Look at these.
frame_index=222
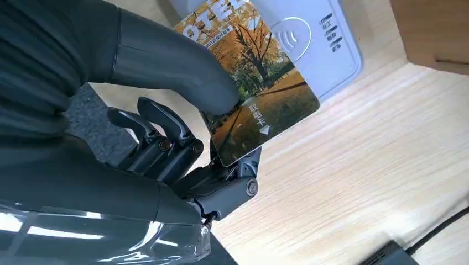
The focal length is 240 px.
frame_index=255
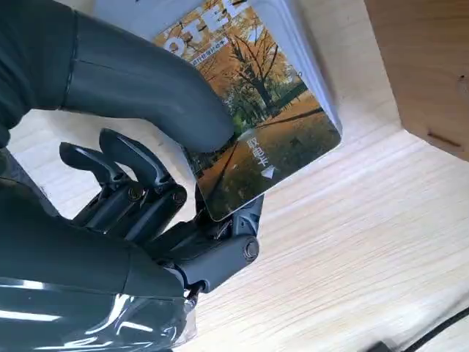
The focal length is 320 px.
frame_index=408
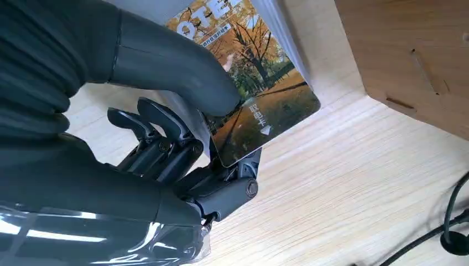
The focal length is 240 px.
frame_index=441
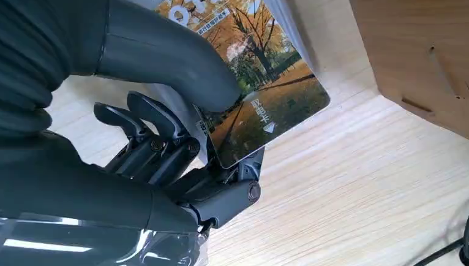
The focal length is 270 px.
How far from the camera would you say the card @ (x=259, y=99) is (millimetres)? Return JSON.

{"value_mm": 124}

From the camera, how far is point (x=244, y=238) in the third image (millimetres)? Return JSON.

{"value_mm": 243}

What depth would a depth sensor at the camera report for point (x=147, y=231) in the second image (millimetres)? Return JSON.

{"value_mm": 140}

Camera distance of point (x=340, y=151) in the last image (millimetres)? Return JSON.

{"value_mm": 208}

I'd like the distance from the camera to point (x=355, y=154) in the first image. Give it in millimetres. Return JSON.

{"value_mm": 224}

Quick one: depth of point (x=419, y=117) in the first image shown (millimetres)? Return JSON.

{"value_mm": 215}

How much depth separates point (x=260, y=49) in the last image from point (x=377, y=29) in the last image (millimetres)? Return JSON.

{"value_mm": 23}

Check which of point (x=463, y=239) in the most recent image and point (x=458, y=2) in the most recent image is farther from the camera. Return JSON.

{"value": "point (x=463, y=239) in the most recent image"}

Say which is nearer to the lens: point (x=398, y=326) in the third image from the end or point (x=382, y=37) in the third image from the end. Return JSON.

{"value": "point (x=382, y=37) in the third image from the end"}

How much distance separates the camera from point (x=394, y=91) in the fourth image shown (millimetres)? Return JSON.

{"value_mm": 168}

